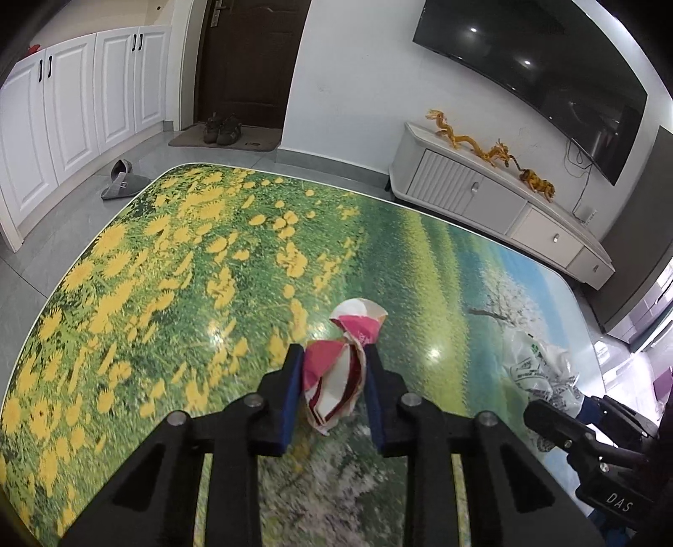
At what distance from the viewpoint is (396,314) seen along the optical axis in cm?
17.2

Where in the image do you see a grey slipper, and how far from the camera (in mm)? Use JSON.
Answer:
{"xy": [122, 185], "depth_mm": 818}

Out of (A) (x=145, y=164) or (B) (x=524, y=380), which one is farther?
(A) (x=145, y=164)

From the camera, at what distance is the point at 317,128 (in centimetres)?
115.3

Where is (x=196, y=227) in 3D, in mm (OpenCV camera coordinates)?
(-111, -45, 186)

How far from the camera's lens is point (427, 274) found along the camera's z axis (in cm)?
20.7

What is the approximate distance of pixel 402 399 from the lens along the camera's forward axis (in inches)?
3.05

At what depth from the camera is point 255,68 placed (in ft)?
4.345

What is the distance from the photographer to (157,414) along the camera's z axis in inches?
3.78

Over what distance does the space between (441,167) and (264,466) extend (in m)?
1.100

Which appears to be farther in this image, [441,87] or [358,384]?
[441,87]

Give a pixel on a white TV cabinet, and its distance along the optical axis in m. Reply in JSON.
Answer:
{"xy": [483, 197], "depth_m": 0.968}

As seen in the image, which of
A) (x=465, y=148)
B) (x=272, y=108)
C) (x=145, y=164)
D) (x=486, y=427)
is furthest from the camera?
(x=272, y=108)

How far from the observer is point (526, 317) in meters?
0.204

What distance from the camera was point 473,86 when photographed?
0.814 metres

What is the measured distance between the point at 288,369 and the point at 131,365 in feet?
0.317

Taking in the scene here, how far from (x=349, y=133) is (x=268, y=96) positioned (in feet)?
2.936

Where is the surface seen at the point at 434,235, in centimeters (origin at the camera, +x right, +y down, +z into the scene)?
(10.5, -4.9, 25.0)

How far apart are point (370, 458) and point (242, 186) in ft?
0.823

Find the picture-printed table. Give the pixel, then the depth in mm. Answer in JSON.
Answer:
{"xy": [168, 261], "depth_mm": 158}
